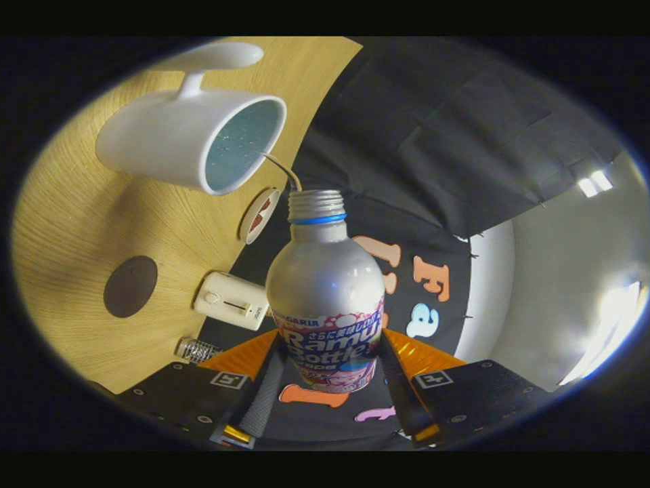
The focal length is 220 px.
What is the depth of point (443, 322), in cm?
106.6
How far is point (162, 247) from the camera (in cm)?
23.6
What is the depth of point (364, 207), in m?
1.11
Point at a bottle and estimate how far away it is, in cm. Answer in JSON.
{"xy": [324, 278], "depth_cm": 9.6}
